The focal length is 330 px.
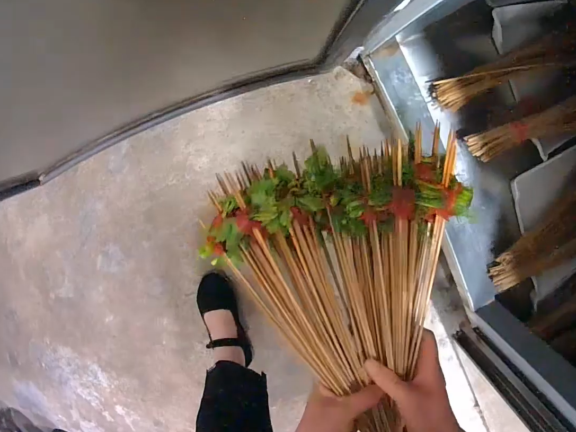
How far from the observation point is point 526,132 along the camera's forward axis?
394mm

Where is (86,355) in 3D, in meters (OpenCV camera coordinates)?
(-0.602, 0.367, 0.740)

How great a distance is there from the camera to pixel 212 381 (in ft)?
1.830

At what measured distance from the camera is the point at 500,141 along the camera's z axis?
1.300 feet

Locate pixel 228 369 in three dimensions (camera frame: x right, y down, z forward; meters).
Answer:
(-0.130, 0.293, 0.584)

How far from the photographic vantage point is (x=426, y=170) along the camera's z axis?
26.7 centimetres

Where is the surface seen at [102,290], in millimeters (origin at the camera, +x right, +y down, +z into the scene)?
(-488, 175, 727)

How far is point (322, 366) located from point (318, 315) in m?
0.052

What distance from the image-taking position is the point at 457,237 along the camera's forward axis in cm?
50.4

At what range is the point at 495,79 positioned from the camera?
377 mm

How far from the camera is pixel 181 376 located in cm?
76.0

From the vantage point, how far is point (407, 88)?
1.397ft

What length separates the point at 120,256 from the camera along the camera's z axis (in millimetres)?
720

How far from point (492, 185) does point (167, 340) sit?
80.7cm
